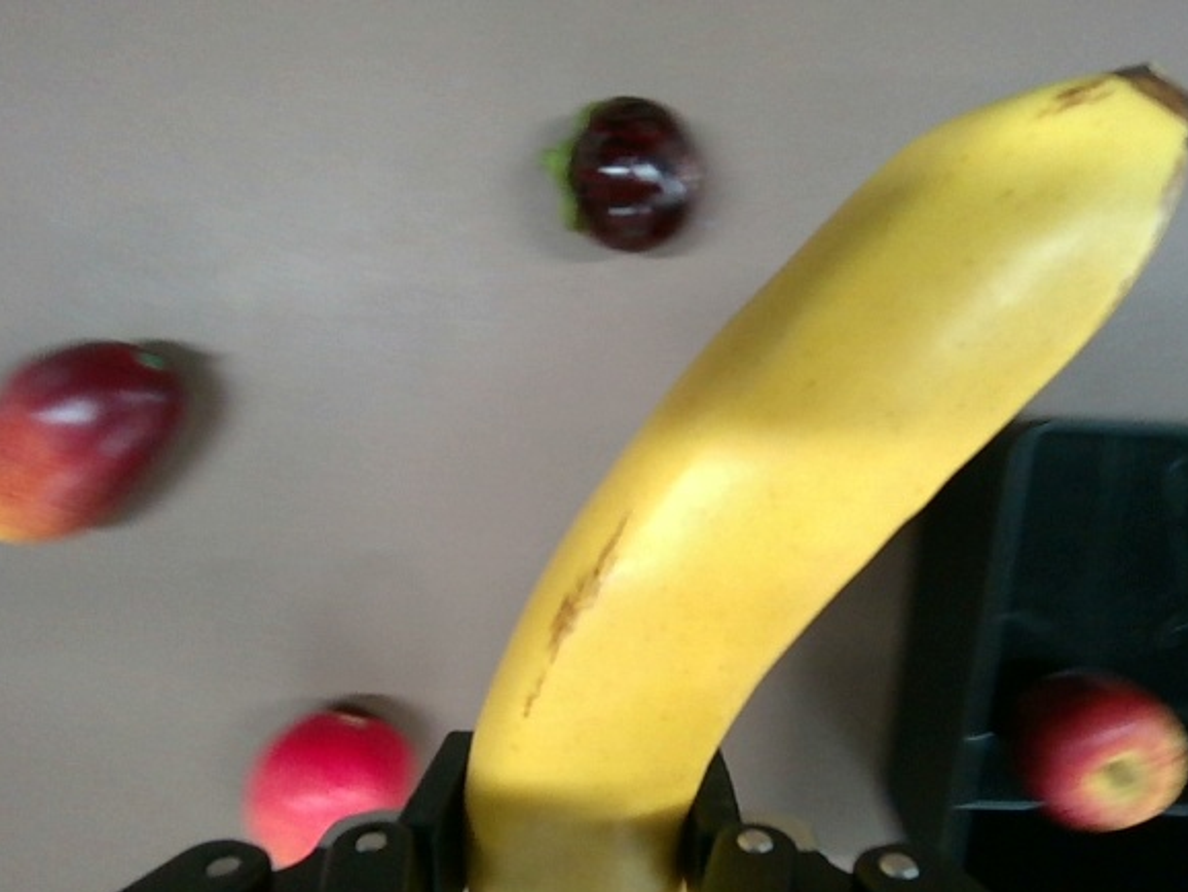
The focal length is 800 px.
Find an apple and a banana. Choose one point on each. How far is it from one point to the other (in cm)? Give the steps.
Apple: at (1100, 751), depth ≈ 36.9 cm
Banana: at (788, 516), depth ≈ 10.4 cm
Difference in the image plane ≈ 23.0 cm
Depth difference = 36.9 - 10.4 = 26.5 cm
Total distance = sqrt(difference in the image plane^2 + depth difference^2) = sqrt(23.0^2 + 26.5^2) = 35.1 cm
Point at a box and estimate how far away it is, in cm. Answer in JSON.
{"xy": [993, 619], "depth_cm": 33.2}
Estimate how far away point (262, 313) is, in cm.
37.7
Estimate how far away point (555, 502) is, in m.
0.402
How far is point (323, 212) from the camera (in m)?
0.366
